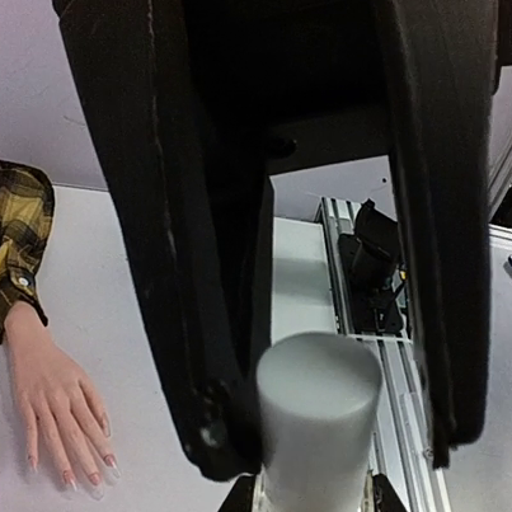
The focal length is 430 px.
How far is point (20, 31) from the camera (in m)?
0.490
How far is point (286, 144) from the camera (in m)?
0.112
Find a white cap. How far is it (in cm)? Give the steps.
Location: (319, 380)
Edge pixels: (263, 435), (371, 435)
Span in the image = 371 − 263 = 108 px
Real span ≈ 1.4 cm
Distance from the camera = focal length × real span / span in the image = 430 × 1.4 / 108 = 5.6 cm
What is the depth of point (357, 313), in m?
0.592
